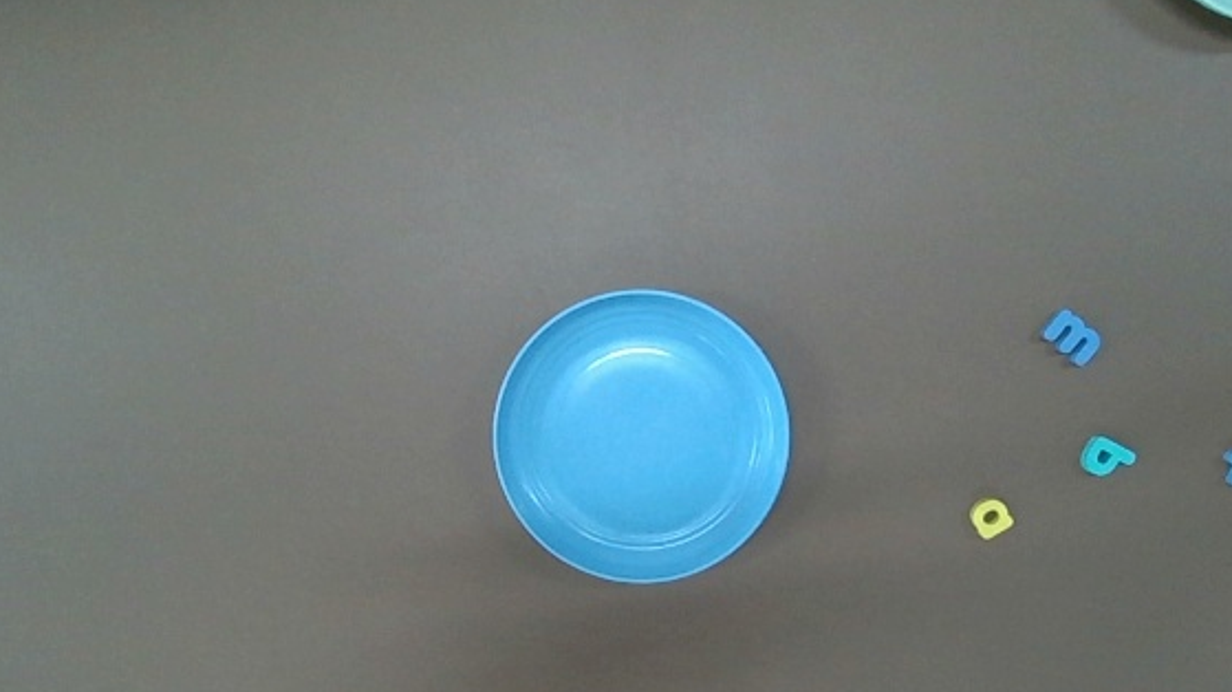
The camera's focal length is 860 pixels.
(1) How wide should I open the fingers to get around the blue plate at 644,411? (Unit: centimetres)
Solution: 19.6 centimetres
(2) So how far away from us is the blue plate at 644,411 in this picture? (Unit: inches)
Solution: 23.1 inches
